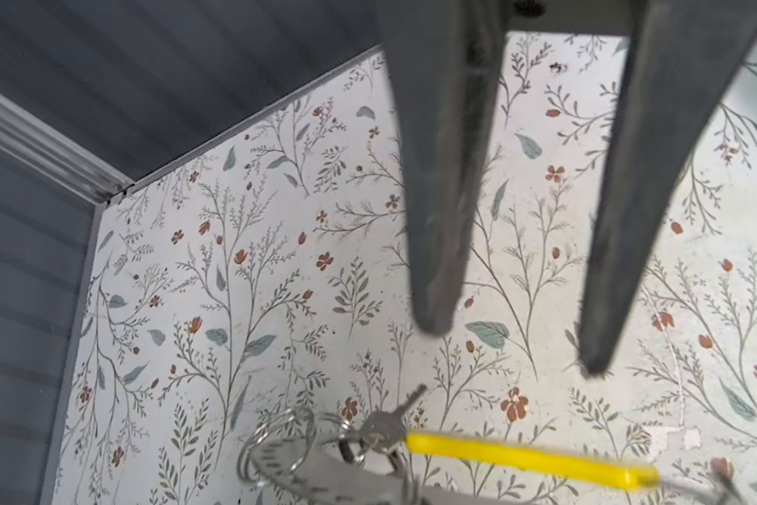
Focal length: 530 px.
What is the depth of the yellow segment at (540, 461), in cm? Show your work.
Actual size ≈ 15.1 cm
Opposite edges: (406, 441), (658, 480)
Size in the image = √((658 - 406)² + (480 - 441)²) = 255 px
Depth = focal length · actual size / size in the image = 530 · 15.1 / 255 = 31.4 cm
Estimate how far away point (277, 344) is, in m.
0.46
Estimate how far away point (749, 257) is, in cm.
31.8
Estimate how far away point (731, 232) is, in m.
0.33
